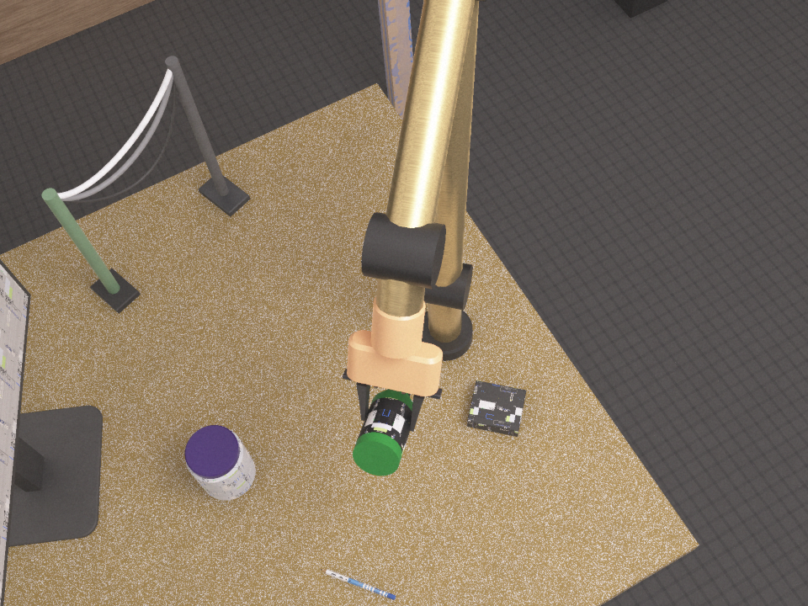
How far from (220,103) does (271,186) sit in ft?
4.397

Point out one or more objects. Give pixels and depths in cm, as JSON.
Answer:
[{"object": "jar", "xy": [220, 462], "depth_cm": 137.9}, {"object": "bottle", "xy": [384, 433], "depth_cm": 110.2}]

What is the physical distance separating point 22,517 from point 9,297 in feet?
1.137

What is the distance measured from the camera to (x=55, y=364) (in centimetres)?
160.3

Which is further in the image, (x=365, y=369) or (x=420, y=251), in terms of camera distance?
(x=365, y=369)

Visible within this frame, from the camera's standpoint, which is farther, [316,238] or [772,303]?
[772,303]

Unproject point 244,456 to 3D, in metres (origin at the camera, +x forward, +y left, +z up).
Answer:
(1.413, 0.241, -0.232)

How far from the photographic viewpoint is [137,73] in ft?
10.037

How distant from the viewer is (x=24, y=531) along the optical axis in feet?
4.789

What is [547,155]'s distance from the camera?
281.9 cm

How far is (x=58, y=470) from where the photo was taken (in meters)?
1.503

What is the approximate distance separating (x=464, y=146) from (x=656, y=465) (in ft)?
4.730

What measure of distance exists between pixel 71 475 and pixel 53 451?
0.179 feet

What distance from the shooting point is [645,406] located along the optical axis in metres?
2.432

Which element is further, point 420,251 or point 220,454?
point 220,454

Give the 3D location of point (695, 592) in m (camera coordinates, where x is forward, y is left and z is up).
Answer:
(2.210, -0.688, -0.684)

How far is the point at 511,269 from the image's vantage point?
264.3cm

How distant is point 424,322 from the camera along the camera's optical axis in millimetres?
1562
